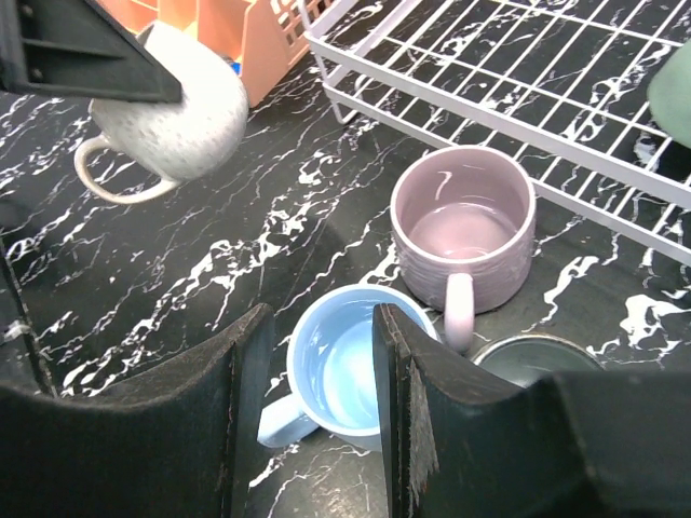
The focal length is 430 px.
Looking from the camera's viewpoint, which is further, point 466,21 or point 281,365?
point 466,21

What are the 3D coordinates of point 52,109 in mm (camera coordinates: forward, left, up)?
(598, 419, 219)

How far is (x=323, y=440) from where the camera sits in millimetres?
316

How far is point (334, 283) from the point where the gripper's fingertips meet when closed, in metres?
0.218

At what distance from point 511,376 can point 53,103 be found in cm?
69.7

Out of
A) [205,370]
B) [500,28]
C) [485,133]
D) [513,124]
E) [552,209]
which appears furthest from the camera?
[500,28]

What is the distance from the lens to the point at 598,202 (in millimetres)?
337

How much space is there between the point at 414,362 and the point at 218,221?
374mm

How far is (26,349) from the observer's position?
428mm

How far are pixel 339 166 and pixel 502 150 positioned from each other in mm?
152

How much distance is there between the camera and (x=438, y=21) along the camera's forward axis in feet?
1.544

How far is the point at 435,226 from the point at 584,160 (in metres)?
0.133

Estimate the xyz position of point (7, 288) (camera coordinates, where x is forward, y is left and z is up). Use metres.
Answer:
(0.471, 0.381, -0.029)

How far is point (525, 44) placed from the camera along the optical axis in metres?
0.424

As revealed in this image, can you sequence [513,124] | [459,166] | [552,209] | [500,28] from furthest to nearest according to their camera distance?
[500,28], [552,209], [459,166], [513,124]

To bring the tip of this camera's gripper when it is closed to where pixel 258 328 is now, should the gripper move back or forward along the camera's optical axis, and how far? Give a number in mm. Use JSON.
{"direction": "back", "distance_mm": 19}

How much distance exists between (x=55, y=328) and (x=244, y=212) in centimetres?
22.7

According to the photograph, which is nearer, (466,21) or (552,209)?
(552,209)

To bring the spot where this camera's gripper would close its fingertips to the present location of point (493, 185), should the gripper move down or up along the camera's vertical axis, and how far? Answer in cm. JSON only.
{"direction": "up", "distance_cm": 7.3}

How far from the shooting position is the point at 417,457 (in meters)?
0.089

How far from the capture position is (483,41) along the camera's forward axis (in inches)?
17.32

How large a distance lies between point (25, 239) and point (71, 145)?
0.454ft

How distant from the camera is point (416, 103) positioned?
429 millimetres

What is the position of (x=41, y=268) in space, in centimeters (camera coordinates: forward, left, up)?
(47.0, 34.1, -0.6)

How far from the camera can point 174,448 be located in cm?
6.6

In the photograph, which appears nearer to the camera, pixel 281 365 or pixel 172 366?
pixel 172 366

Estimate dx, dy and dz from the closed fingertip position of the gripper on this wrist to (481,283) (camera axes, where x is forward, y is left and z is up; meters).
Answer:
(0.125, -0.095, 0.004)
